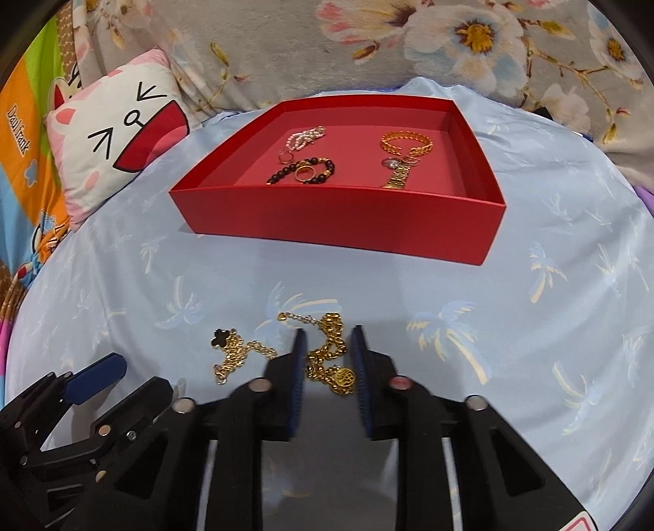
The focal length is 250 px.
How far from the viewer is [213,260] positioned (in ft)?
0.597

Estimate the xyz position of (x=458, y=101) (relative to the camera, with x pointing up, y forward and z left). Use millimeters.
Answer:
(264, 281, -198)

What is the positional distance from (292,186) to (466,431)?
142 millimetres

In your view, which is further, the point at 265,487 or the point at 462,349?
the point at 462,349

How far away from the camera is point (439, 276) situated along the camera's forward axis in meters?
0.145

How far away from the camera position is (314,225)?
0.161 metres

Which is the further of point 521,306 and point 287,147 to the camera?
point 287,147

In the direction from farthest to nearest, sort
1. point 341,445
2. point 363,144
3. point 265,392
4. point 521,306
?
point 363,144 > point 521,306 > point 341,445 > point 265,392

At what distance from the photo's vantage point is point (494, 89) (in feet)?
0.934

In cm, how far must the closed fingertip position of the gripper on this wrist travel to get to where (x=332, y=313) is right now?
1.7

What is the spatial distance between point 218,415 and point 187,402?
0.012 m

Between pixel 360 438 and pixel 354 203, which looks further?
pixel 354 203

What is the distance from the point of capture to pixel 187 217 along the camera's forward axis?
193mm

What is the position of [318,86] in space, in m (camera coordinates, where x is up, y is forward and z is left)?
(0.369, 0.397, 0.020)

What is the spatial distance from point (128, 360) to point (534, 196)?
37.4 cm

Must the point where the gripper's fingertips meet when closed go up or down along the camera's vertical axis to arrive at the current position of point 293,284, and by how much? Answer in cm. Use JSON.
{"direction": "up", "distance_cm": 3.0}

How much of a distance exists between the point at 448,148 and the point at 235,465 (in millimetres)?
320

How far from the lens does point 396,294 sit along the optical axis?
0.466ft

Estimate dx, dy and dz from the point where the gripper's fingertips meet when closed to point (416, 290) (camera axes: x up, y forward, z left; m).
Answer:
(0.027, 0.012, -0.050)

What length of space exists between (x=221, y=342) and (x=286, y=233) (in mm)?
86

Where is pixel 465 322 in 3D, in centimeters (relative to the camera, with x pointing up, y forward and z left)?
(-2.6, 12.3, -7.5)

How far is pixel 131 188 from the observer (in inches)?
13.76

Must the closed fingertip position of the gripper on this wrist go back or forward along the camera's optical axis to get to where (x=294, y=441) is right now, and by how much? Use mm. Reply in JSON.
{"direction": "back", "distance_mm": 31}

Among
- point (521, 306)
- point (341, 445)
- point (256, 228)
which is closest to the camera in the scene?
point (341, 445)

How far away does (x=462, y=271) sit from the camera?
0.474 ft

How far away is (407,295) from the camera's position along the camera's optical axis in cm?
14.0

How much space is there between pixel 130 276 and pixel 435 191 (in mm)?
293
